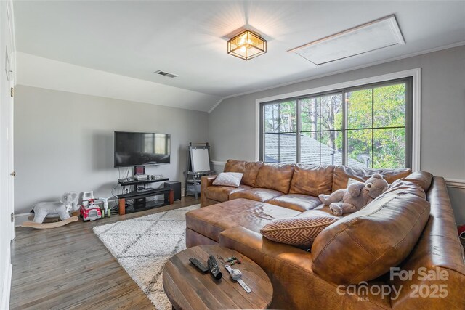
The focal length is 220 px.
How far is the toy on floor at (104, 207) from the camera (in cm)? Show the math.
Edge pixels: (102, 197), (107, 216)
Actual size across the line of sight ~ 34.8 cm
Size in pixels = sqrt((107 - 102)**2 + (216 - 197)**2) = 20 px
Distance = focal length * actual size / size in pixels = 220 * 34.8 / 20 = 382.8 cm
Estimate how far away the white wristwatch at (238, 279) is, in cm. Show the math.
Edge pixels: (224, 265), (251, 292)
Actual size across the line of sight ~ 19.4 cm
Size in pixels = sqrt((251 - 224)**2 + (292 - 265)**2) = 38 px
Distance = focal length * actual size / size in pixels = 220 * 19.4 / 38 = 112.3 cm
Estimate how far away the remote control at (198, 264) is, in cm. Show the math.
Edge pixels: (189, 258), (208, 272)
Actual size across the line of sight ~ 13.1 cm
Size in pixels = sqrt((208 - 189)**2 + (272 - 258)**2) = 24 px
Distance = focal length * actual size / size in pixels = 220 * 13.1 / 24 = 120.1 cm
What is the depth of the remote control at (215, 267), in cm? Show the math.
Edge pixels: (209, 255), (218, 279)
Actual size across the line of sight ~ 13.8 cm
Size in pixels = sqrt((218 - 209)**2 + (279 - 255)**2) = 26 px
Distance = focal length * actual size / size in pixels = 220 * 13.8 / 26 = 116.8 cm
